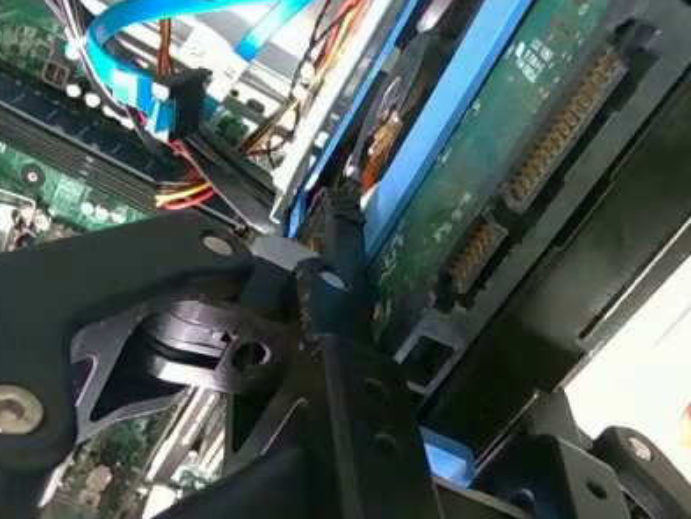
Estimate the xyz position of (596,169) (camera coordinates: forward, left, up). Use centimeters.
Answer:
(9.7, -3.5, 1.2)

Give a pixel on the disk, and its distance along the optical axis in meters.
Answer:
[538,132], 0.101 meters

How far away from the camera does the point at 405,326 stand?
0.381ft

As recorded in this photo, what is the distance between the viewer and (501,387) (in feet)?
0.377

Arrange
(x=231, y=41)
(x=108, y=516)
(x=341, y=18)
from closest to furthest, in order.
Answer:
1. (x=341, y=18)
2. (x=231, y=41)
3. (x=108, y=516)

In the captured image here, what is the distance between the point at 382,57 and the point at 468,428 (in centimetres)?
11.0

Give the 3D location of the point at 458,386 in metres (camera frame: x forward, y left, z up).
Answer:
(0.116, -0.019, -0.021)

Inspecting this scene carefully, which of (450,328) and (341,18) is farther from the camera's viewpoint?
(341,18)

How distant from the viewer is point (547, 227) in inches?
4.02

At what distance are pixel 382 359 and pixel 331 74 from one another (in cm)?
12.0

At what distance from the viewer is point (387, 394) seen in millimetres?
89

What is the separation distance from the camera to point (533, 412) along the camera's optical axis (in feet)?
0.363

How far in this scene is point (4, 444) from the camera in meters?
0.062

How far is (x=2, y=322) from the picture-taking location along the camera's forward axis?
0.075 meters

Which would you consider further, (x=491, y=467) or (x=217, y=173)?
(x=217, y=173)

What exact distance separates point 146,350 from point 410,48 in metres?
0.110

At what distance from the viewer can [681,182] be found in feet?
0.316

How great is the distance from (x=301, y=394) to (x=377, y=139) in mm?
91
